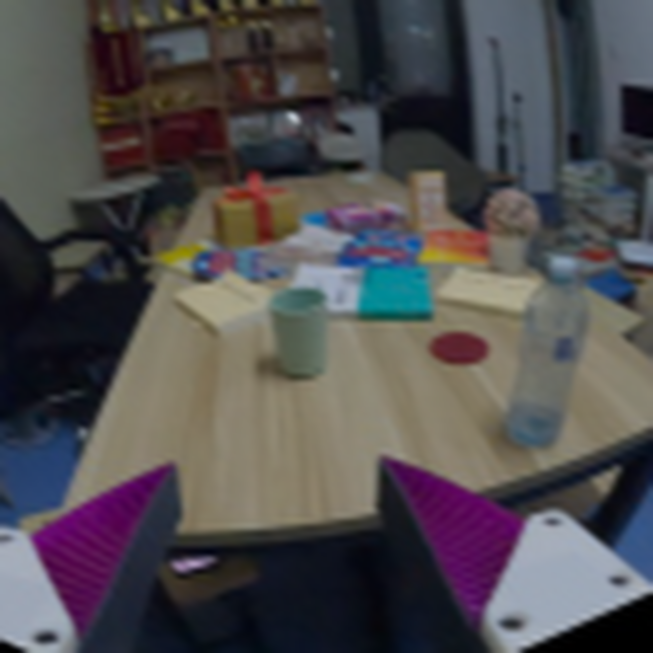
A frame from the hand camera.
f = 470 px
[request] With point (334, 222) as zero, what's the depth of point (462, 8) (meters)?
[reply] 2.06
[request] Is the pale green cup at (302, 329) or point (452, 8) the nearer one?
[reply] pale green cup at (302, 329)
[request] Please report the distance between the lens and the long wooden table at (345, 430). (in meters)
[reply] 0.55
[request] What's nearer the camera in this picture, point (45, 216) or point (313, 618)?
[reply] point (313, 618)
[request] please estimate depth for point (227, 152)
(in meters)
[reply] 3.34
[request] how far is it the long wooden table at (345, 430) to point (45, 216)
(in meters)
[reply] 2.54
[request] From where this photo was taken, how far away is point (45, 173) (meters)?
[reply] 2.30
